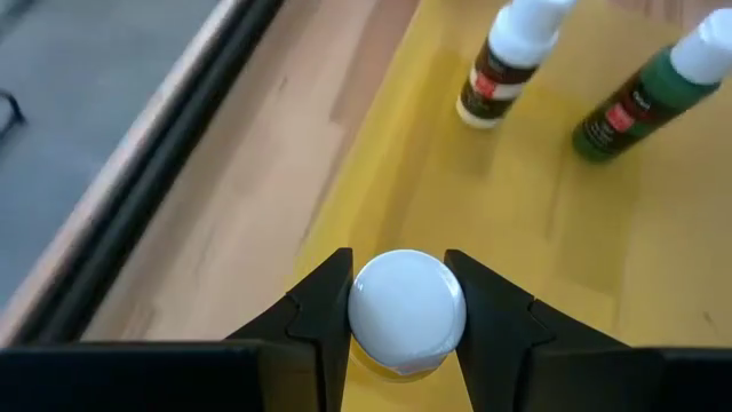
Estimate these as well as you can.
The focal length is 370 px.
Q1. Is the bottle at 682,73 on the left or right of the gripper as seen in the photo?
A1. right

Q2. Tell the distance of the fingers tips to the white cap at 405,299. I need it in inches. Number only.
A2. 1.0

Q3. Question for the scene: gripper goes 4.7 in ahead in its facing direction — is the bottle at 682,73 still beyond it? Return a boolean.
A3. False

